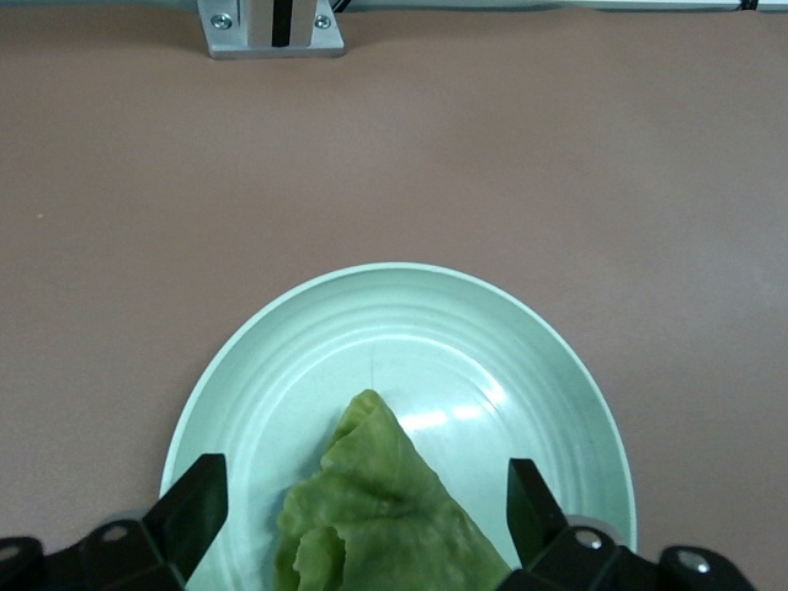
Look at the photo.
* **required TCP move to reach the green wrinkly lettuce (inches; count left and up and forward as positive):** (-0.1, -0.9, 0.4)
